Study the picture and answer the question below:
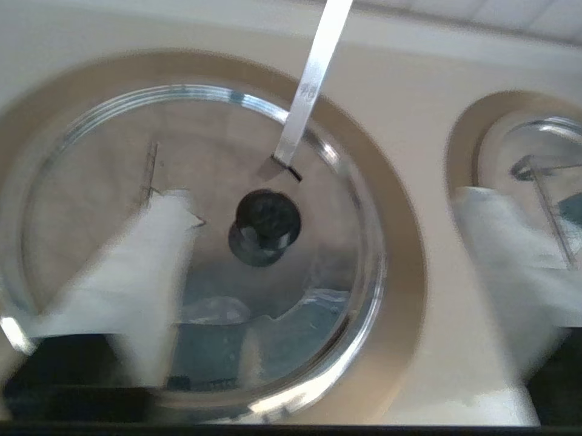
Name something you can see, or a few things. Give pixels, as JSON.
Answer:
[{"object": "flange", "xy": [405, 260]}, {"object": "lid", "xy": [96, 175]}]

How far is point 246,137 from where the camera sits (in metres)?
0.30

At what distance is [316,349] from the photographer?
24.1cm

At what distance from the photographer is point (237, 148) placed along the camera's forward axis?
0.979 ft

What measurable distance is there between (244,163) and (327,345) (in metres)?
0.14

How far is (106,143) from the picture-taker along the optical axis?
270 mm

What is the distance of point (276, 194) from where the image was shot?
27.0cm

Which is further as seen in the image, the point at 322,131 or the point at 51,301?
the point at 322,131

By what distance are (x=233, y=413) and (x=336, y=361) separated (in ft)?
0.22

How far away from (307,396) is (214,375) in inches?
2.13

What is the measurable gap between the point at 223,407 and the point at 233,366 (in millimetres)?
23

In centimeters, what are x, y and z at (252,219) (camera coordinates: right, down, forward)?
(-2.5, 0.1, 25.7)

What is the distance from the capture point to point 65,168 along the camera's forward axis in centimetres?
25.3

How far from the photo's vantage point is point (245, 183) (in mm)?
288

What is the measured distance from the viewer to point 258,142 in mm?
304

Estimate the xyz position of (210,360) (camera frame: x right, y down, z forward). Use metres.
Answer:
(-0.046, 0.082, 0.223)
